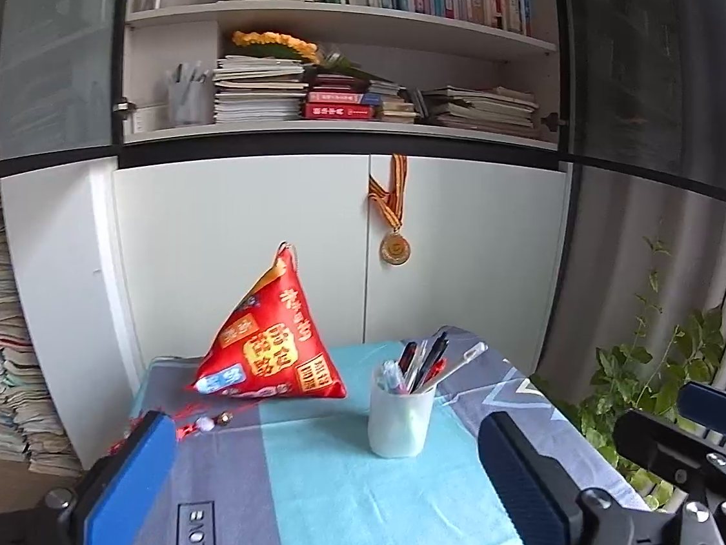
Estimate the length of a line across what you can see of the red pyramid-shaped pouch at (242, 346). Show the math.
Actual size ≈ 14.9 cm
Edge pixels: (202, 361), (311, 321)
Size in pixels = √((311 − 202)² + (361 − 321)²) = 116 px
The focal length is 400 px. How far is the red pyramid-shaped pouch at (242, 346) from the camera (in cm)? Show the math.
Distance from the camera = focal length × actual size / size in pixels = 400 × 14.9 / 116 = 51.4 cm
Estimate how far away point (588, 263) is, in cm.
88.4
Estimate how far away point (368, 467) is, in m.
0.417
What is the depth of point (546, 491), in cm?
7.3
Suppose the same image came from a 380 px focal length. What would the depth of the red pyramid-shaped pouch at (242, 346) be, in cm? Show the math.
Distance from the camera = focal length × actual size / size in pixels = 380 × 14.9 / 116 = 48.8 cm
